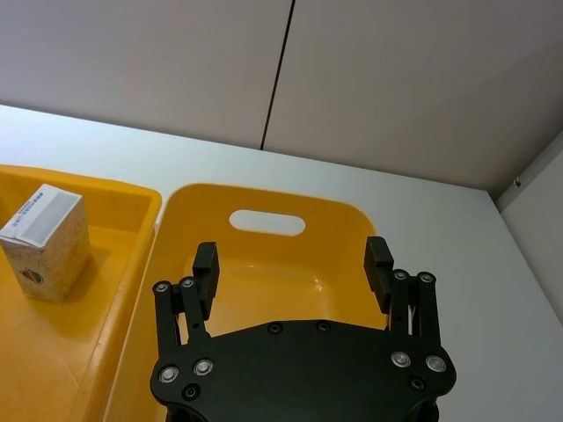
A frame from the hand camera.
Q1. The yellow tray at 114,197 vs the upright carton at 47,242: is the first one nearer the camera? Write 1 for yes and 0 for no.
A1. 0

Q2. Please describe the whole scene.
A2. A black gripper with two open fingers is seen over a yellow-orange bin that has an oval handle slot. To its left is another bin of the same colour with a small brown box with a white top inside. The bins are on a pale surface with plain light panels behind.

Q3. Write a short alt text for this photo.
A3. A black two-fingered gripper reaches over a yellow-orange bin, with a small box in another bin to the left.

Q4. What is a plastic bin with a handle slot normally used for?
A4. It is normally used for holding and carrying things.

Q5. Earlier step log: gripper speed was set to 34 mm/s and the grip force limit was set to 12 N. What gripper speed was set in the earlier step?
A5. 34 mm/s

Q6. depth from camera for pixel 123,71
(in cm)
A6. 46.6

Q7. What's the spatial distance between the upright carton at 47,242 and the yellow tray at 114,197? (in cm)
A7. 10.0

